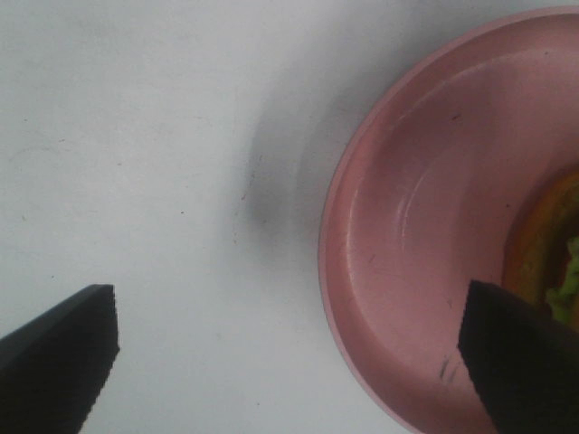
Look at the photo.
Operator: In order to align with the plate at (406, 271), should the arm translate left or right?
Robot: right
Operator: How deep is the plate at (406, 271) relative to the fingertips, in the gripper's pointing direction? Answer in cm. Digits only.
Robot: 9.8
